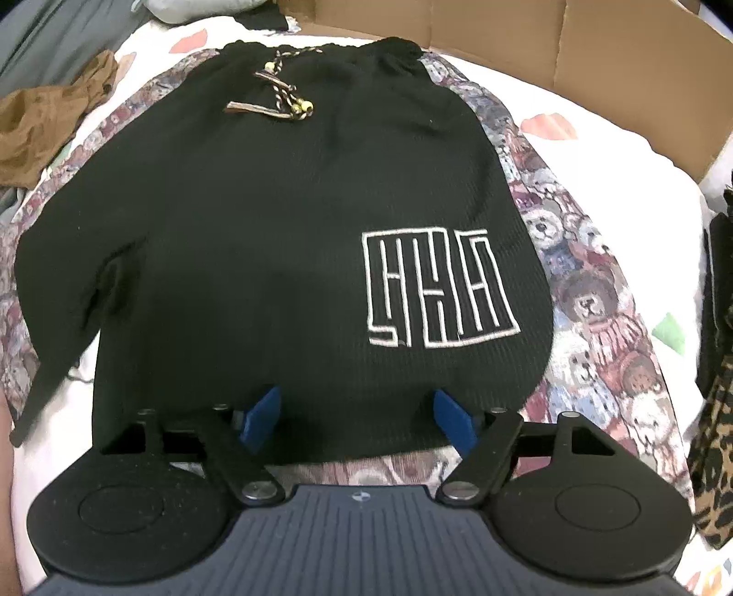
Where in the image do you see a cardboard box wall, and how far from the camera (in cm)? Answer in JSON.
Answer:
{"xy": [573, 60], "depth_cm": 28.7}

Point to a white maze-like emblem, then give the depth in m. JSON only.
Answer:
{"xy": [435, 289], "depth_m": 0.201}

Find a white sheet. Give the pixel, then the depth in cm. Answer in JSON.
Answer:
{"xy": [596, 151], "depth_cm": 26.8}

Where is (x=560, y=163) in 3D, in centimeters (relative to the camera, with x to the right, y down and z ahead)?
(18.6, -14.0, 26.1)

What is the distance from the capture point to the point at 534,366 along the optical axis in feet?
0.563

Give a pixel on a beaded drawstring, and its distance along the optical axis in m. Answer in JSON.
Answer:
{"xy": [280, 99], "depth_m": 0.297}

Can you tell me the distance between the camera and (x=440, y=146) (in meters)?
0.263

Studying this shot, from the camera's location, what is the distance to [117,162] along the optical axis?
0.276m

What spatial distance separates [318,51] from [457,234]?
0.332 m

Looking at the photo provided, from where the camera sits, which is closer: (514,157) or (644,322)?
(644,322)

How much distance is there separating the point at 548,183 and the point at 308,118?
0.229m

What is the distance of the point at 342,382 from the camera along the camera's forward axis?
177 millimetres

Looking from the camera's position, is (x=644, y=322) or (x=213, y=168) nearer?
(x=644, y=322)

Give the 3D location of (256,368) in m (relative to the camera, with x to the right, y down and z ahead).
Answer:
(-0.060, 0.031, 0.181)

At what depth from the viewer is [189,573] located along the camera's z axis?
0.121ft

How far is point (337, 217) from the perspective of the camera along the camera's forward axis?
23.0 centimetres

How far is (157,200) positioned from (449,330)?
9.95 inches

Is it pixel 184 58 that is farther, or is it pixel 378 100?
pixel 184 58

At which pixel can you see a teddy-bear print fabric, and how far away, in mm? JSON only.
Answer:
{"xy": [591, 298], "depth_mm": 182}

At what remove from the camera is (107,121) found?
34.8cm

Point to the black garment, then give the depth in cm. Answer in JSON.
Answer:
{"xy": [275, 229], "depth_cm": 22.5}

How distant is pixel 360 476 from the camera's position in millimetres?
154

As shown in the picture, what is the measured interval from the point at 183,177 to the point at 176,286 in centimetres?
11.4
